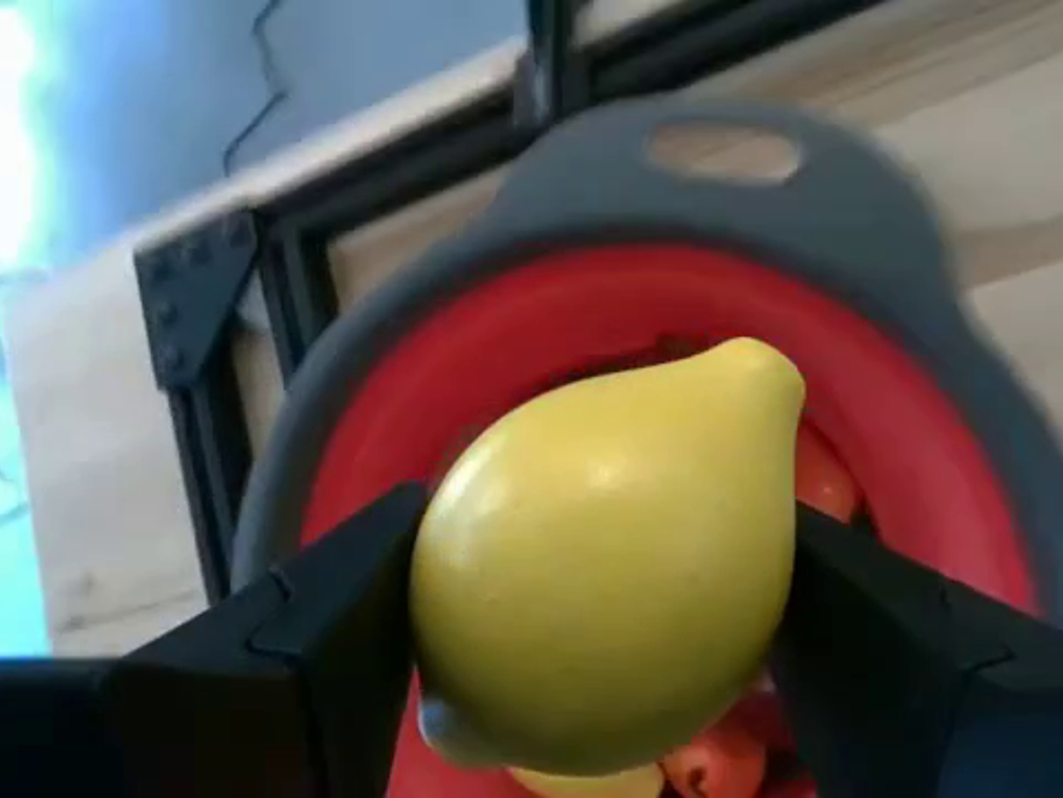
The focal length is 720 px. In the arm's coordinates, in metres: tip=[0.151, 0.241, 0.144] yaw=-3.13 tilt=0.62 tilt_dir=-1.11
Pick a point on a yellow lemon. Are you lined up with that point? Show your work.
Yellow lemon: at (603, 557)
Where the gripper would land if lowered straight down: (585, 529)
Error right in the picture ≈ 0.009 m
Error up in the picture ≈ -0.004 m
Picture right, in the arm's axes = (cos(yaw), sin(yaw)) = (cos(-3.13), sin(-3.13)) = (-1.000, -0.012)
Picture up, in the arm's axes = (-sin(yaw), cos(yaw)) = (0.012, -1.000)
Move = error right · picture right + error up · picture up = 0.009 · (-1.000, -0.012) + (-0.004) · (0.012, -1.000) = (-0.009, 0.004) m
New position = tip + move = (0.151, 0.241) + (-0.009, 0.004) = (0.142, 0.245) m
Length of the move = √((-0.009)² + 0.004²) = 0.010 m
Lined up (within 0.02 m)? 0.010 < 0.02, so yes
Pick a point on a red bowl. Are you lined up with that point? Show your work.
Red bowl: at (692, 256)
Where the gripper would land if lowered straight down: (585, 529)
Error right in the picture ≈ 0.015 m
Error up in the picture ≈ 0.065 m
Picture right, in the arm's axes = (cos(yaw), sin(yaw)) = (cos(-3.13), sin(-3.13)) = (-1.000, -0.012)
Picture up, in the arm's axes = (-sin(yaw), cos(yaw)) = (0.012, -1.000)
Move = error right · picture right + error up · picture up = 0.015 · (-1.000, -0.012) + 0.065 · (0.012, -1.000) = (-0.014, -0.065) m
New position = tip + move = (0.151, 0.241) + (-0.014, -0.065) = (0.137, 0.176) m
Length of the move = √((-0.014)² + (-0.065)²) = 0.066 m
Lined up (within 0.02 m)? 0.066 ≥ 0.02, so no
